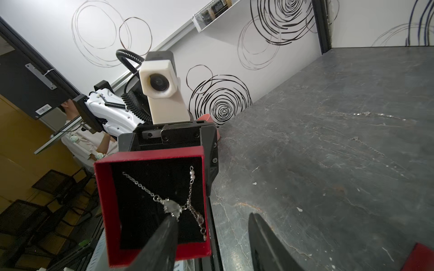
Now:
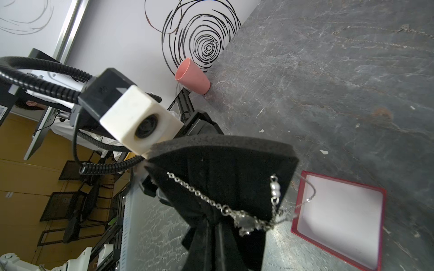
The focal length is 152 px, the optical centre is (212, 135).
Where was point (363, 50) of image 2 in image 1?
[331, 144]
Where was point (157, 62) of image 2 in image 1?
hidden
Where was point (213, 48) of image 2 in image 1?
[227, 112]
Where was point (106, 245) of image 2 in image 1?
[66, 268]
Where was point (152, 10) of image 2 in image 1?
[191, 77]
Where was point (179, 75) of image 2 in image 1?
hidden
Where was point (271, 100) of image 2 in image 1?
[265, 162]
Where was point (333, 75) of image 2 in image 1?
[311, 155]
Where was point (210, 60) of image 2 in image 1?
[223, 120]
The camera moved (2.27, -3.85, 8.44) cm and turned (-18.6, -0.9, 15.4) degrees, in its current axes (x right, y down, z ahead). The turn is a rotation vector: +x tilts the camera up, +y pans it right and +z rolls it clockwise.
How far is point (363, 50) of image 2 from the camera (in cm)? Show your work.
Same point in image 1: (331, 144)
Lens distortion: small, but non-square pixels can throw off triangulation
Estimated depth ≈ 24.5 cm
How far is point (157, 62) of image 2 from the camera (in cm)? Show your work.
Same point in image 1: hidden, so can't triangulate
Estimated depth ≈ 58.5 cm
